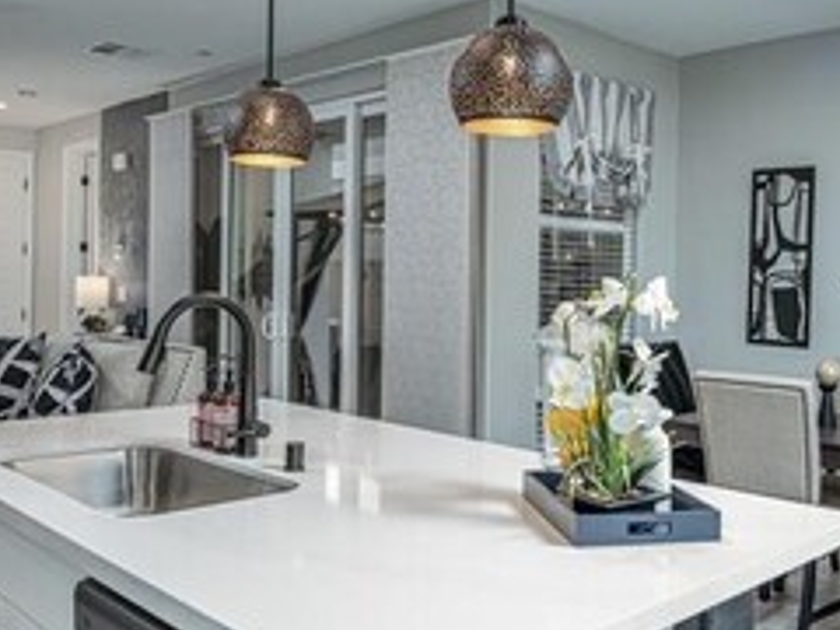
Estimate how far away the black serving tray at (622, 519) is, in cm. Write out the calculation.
Opposite edges: (524, 499), (723, 528)
Actual size ≈ 31.3 cm
Apparent size = √((723 - 524)² + (528 - 499)²) = 201 px
Focal length ≈ 960 px
Distance = focal length · actual size / apparent size = 960 · 31.3 / 201 = 149.5 cm
